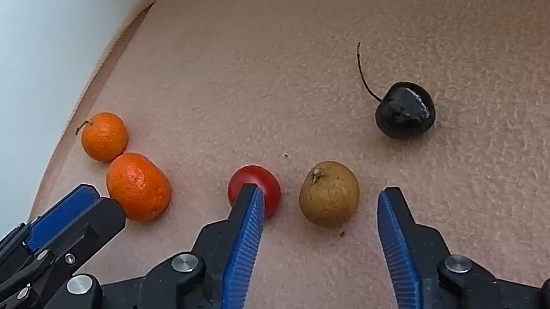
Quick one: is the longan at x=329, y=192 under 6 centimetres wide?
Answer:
Yes
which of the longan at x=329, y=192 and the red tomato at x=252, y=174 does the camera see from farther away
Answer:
The red tomato
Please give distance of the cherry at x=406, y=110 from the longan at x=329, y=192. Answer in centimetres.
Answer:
4.5 centimetres
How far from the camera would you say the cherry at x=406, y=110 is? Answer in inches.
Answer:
5.6 inches
